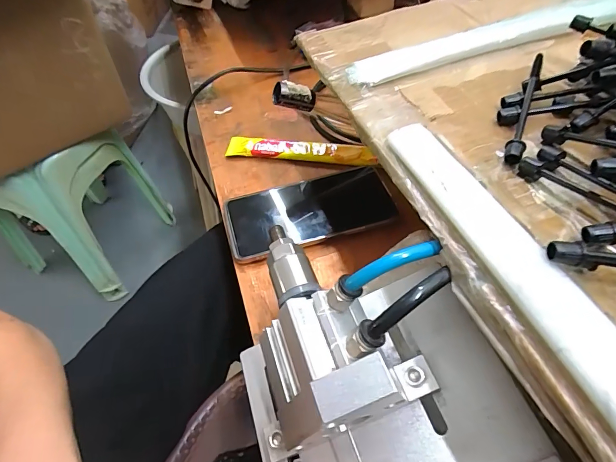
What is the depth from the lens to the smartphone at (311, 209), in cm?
36.9
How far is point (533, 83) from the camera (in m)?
0.232
